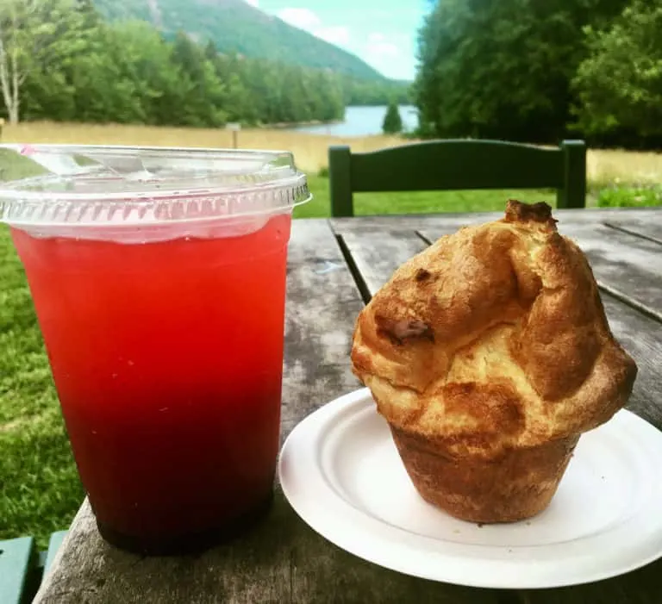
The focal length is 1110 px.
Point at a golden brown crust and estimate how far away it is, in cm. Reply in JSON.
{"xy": [494, 339], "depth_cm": 40.1}
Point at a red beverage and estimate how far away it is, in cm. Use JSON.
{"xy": [165, 376], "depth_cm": 39.3}
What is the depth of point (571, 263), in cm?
39.5
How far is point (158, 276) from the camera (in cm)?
38.9
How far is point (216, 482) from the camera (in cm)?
40.0
